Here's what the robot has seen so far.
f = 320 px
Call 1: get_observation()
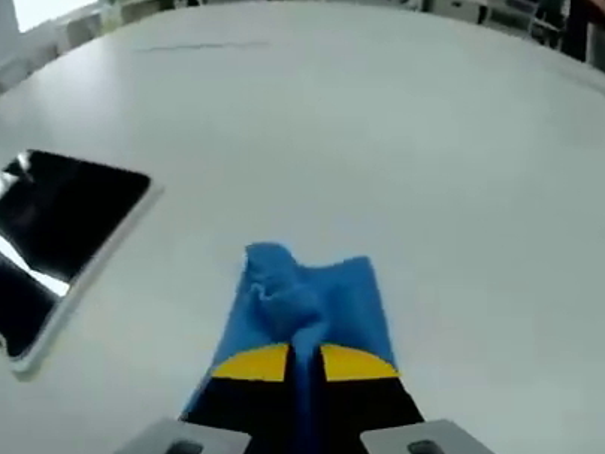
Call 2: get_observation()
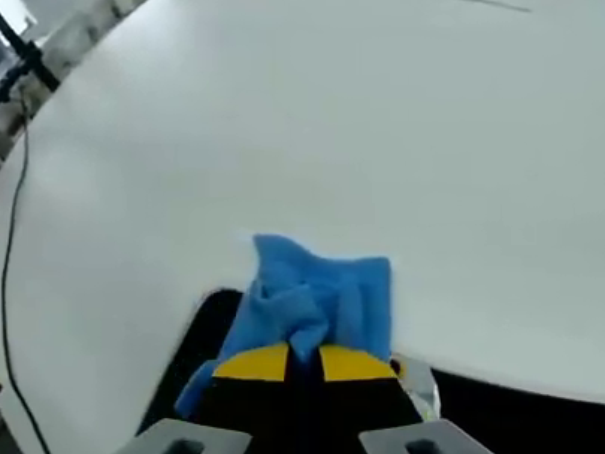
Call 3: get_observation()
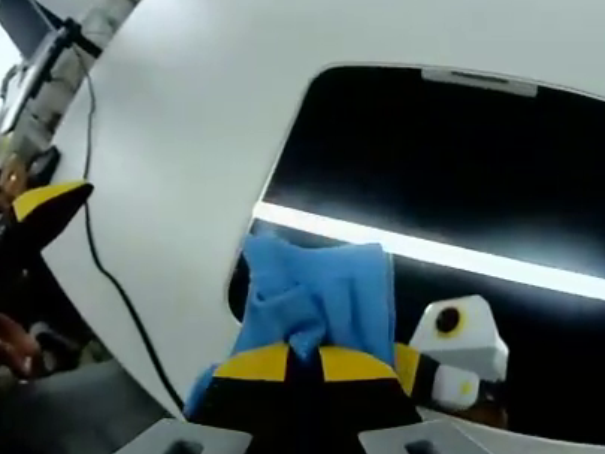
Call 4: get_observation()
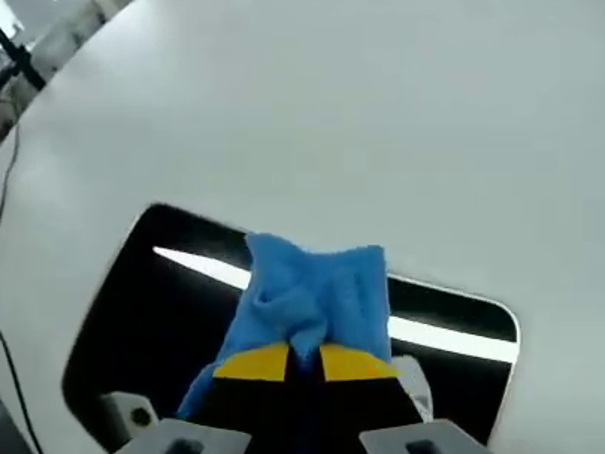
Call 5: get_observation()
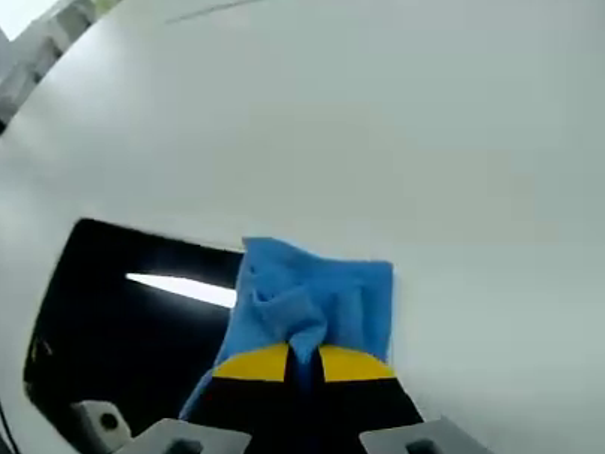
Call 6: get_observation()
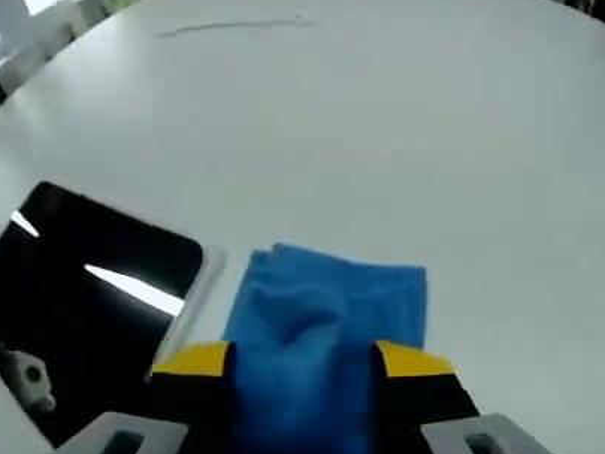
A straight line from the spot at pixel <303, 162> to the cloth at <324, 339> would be 13 cm long.
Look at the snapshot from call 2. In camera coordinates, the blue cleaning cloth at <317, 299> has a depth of 12 cm.
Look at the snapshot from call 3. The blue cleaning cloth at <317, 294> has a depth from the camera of 12 cm.
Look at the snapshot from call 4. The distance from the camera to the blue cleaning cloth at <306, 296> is 12 cm.
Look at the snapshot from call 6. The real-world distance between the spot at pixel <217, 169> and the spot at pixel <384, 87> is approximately 16 cm.
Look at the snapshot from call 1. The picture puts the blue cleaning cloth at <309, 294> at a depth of 12 cm.
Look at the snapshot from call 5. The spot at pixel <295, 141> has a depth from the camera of 20 cm.
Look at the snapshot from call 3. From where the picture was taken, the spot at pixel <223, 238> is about 18 cm away.
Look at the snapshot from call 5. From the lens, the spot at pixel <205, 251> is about 17 cm away.
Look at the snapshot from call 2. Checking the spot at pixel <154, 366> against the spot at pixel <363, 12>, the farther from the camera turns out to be the spot at pixel <363, 12>.
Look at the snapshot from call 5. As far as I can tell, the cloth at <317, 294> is 12 cm from the camera.
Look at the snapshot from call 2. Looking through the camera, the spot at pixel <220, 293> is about 16 cm away.
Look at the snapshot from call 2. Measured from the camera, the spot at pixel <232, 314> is 15 cm away.
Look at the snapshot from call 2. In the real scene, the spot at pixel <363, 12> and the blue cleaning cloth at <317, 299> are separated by 29 cm, point to point.
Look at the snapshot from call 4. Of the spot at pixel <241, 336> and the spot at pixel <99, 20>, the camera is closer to the spot at pixel <241, 336>.
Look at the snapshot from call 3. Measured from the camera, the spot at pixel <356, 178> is 15 cm away.
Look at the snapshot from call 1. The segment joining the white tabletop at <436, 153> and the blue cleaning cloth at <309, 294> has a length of 18 cm.
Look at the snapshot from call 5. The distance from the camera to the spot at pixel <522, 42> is 20 cm.
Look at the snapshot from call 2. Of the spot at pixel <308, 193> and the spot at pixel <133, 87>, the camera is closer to the spot at pixel <308, 193>.
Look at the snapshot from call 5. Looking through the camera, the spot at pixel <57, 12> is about 253 cm away.
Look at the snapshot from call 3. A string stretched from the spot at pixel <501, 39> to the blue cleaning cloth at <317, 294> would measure 18 cm.
